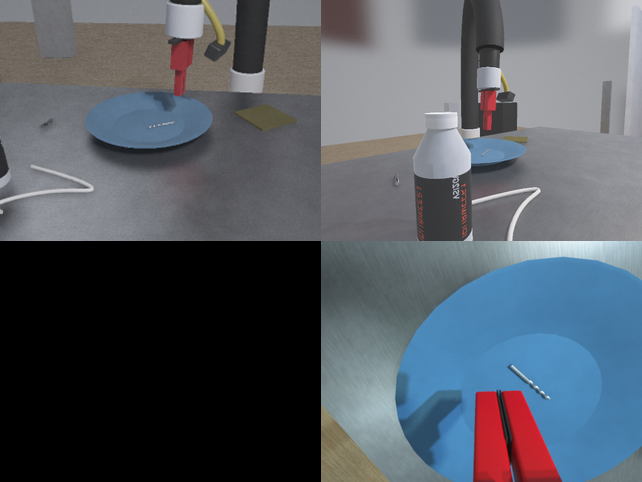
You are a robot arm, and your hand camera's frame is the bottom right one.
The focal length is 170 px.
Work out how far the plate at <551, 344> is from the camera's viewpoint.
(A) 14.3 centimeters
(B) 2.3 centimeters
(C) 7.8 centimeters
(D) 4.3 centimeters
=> A
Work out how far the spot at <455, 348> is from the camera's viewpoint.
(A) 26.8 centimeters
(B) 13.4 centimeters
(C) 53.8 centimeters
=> B
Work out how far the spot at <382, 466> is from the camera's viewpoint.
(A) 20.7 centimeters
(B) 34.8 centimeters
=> A
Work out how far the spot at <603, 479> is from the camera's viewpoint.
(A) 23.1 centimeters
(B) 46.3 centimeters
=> A
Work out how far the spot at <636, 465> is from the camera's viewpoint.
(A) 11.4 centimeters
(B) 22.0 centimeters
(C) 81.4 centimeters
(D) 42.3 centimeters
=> B
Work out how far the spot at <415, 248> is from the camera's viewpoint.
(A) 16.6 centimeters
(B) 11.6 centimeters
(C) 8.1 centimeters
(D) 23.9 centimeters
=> B
